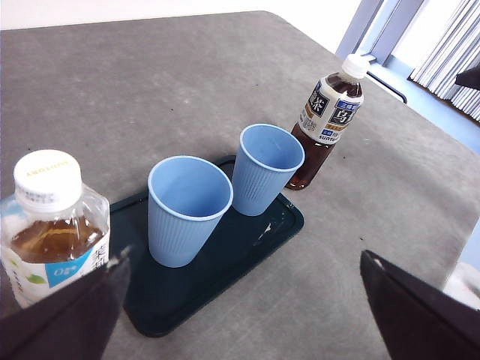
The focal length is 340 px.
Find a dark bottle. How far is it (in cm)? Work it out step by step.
Position in the image: (328, 112)
Opposite edges: (304, 107), (343, 130)
Apparent size = √((343 - 304)² + (130 - 107)²) = 45 px
Physical size ≈ 6.2 cm
Distance from the camera = focal length · physical size / apparent size = 340 · 6.2 / 45 = 46.8 cm
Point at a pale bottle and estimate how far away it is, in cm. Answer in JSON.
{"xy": [49, 226], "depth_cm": 18.6}
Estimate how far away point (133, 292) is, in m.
0.354
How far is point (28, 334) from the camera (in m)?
0.074
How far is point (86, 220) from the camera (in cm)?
20.0
